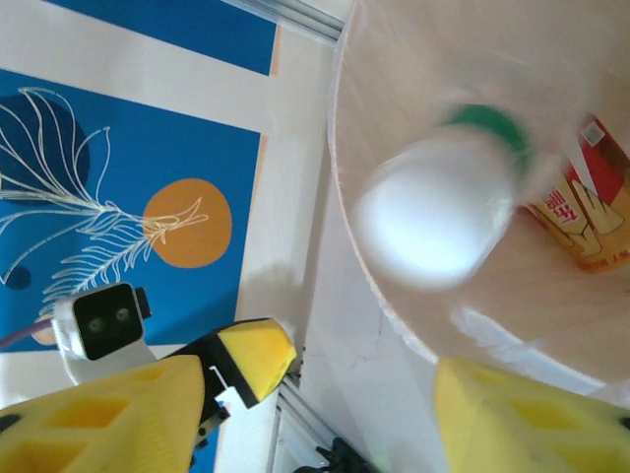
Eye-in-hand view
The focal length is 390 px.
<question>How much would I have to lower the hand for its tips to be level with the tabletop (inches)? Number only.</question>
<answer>14.1</answer>
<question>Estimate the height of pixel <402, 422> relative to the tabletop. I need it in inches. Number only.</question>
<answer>0.0</answer>
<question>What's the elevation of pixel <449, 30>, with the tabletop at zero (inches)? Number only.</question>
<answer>9.3</answer>
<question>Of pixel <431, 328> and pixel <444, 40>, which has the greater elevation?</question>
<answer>pixel <431, 328></answer>
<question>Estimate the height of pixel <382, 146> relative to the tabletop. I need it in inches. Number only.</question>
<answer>10.5</answer>
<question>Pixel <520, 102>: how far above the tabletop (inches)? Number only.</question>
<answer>6.2</answer>
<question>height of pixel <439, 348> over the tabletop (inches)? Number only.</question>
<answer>11.3</answer>
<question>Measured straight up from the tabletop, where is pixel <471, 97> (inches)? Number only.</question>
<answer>7.9</answer>
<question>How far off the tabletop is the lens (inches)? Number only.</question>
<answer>16.2</answer>
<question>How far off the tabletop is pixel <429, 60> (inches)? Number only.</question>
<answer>9.5</answer>
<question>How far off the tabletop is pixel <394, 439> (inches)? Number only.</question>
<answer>0.0</answer>
